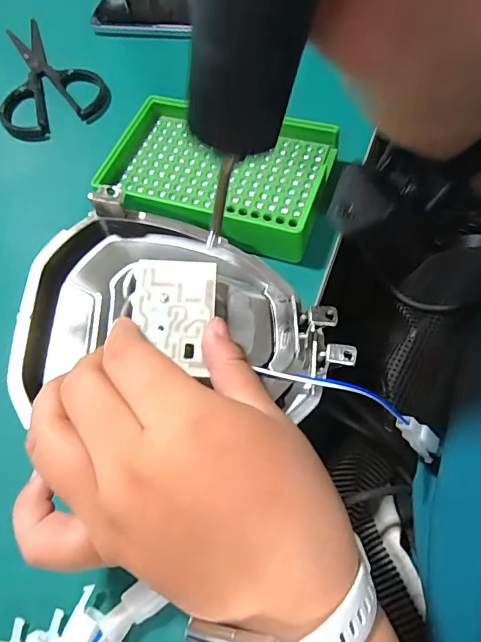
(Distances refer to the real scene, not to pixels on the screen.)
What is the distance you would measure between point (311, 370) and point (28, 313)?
0.469 feet

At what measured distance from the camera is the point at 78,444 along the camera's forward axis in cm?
15.7

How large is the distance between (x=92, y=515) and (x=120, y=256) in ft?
0.461

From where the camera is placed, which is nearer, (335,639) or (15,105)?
(335,639)

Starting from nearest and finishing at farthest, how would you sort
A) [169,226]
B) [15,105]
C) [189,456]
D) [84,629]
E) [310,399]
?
[189,456], [84,629], [310,399], [169,226], [15,105]

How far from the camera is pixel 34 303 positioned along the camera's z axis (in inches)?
8.59

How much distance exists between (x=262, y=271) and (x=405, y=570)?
0.665ft

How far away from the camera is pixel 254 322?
0.228 m

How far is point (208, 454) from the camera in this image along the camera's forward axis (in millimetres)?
147

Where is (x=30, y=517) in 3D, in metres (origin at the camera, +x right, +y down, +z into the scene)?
(-0.075, 0.070, 0.159)

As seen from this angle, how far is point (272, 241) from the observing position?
260 mm

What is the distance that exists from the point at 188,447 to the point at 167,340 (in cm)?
7.0

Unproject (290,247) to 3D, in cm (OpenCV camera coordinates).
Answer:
(2.9, -4.3, 26.0)

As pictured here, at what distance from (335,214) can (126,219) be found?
0.113 m

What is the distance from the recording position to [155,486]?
146mm

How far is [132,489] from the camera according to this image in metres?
0.148

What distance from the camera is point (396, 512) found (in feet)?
0.967

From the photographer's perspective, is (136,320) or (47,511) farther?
(136,320)

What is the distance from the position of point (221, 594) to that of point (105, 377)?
0.279ft

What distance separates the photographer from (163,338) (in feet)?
0.678

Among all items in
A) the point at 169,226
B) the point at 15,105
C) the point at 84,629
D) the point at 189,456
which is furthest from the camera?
the point at 15,105

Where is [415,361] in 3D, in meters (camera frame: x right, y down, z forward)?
(0.127, 0.029, 0.327)

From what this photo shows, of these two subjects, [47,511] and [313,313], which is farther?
[313,313]
